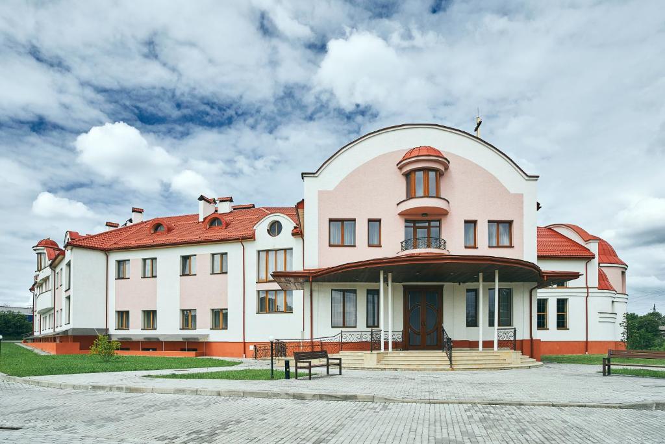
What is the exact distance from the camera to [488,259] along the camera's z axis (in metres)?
18.2

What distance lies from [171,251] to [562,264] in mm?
23060

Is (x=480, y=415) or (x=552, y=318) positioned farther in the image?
(x=552, y=318)

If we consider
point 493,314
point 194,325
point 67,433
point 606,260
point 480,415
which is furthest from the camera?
point 606,260

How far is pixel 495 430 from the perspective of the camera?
318 inches

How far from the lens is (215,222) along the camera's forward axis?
30812 mm

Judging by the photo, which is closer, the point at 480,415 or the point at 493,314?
the point at 480,415

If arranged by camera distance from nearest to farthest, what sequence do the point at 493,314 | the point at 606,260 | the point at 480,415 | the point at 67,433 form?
the point at 67,433 → the point at 480,415 → the point at 493,314 → the point at 606,260

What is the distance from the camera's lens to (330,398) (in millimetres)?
11094

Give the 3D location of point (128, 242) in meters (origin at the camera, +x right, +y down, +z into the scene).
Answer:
(-12.46, 1.27, 30.88)

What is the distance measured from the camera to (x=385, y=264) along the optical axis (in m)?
18.9

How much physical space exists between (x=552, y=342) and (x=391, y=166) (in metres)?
14.7

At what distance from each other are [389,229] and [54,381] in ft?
49.7

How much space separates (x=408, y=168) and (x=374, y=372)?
34.2 feet

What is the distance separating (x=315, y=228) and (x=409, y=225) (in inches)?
177

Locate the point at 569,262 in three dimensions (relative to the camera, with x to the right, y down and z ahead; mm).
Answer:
(14097, 2437, 30047)

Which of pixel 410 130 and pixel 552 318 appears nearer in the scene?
pixel 410 130

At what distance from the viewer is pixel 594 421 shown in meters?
8.77

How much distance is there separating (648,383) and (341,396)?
8841mm

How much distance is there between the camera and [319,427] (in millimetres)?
8281

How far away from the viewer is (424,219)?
24.3 metres

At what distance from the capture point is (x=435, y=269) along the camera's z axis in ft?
65.1

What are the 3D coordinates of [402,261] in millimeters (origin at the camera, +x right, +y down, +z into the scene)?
(2575, 1461, 18609)
